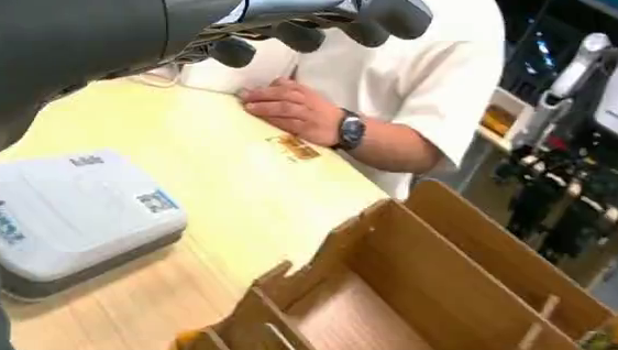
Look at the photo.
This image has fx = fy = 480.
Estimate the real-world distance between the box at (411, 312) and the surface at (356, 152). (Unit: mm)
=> 490 millimetres
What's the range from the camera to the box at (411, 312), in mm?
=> 270 millimetres
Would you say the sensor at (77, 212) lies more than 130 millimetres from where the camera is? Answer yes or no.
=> yes
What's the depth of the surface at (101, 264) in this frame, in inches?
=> 10.0 inches
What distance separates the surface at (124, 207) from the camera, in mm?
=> 287 millimetres
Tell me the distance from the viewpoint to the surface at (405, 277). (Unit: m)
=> 0.270 metres
